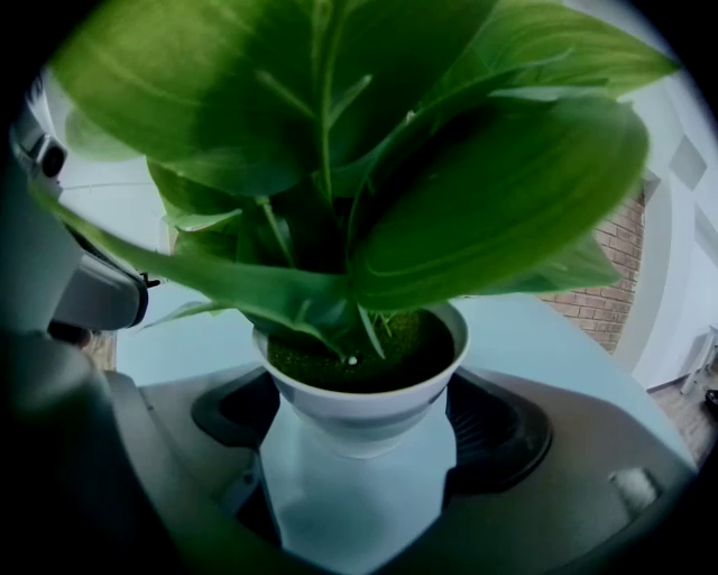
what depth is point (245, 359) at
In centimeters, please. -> It's about 16.4 centimeters away.
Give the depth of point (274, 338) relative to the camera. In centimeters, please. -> The camera is 9.7 centimeters from point (274, 338).
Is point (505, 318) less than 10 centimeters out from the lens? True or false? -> false
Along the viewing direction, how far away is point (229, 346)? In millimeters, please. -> That's 182 millimeters.
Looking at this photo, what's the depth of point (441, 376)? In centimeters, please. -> Around 6.7 centimeters.
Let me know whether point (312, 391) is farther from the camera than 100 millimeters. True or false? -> false
